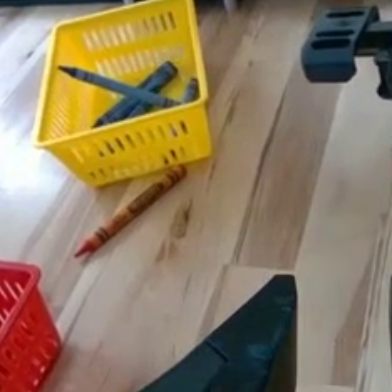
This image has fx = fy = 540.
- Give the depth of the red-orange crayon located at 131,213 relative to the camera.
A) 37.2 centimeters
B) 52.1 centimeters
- A) 37.2 centimeters
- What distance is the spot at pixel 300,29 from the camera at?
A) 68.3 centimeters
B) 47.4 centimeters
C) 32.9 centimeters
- B) 47.4 centimeters
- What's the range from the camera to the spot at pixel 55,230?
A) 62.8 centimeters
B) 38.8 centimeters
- B) 38.8 centimeters
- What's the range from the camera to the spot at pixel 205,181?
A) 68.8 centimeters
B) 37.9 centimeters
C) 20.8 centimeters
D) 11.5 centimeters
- B) 37.9 centimeters
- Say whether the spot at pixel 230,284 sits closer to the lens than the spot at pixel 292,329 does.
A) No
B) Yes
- A) No
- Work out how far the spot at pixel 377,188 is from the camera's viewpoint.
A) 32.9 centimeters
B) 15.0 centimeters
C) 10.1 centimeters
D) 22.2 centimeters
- A) 32.9 centimeters
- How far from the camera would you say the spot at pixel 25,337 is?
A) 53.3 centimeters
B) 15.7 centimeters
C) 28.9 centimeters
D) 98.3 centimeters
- C) 28.9 centimeters
